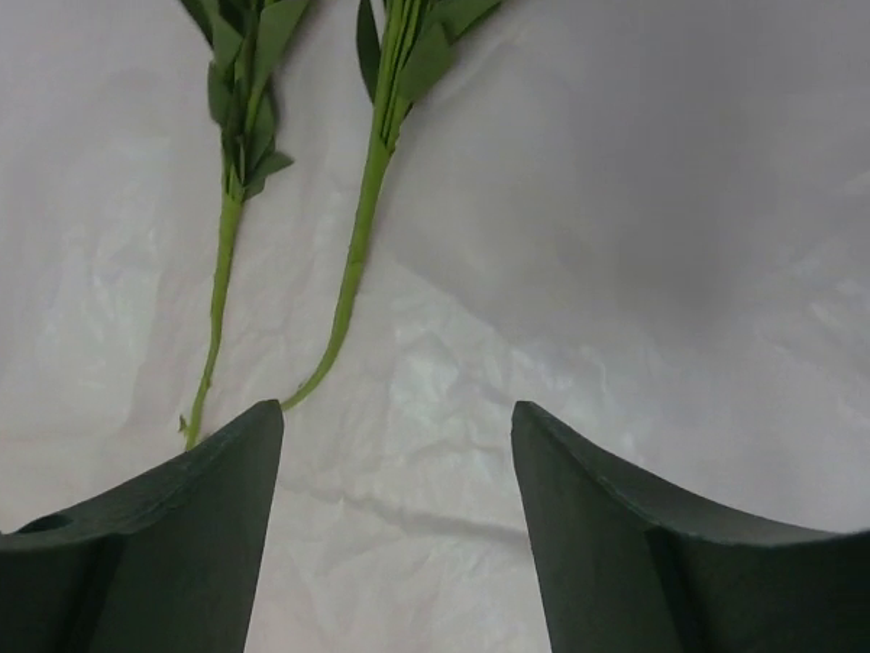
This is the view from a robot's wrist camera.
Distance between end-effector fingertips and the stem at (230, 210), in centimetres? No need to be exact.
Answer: 16 cm
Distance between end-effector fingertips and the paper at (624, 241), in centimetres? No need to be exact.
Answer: 9 cm
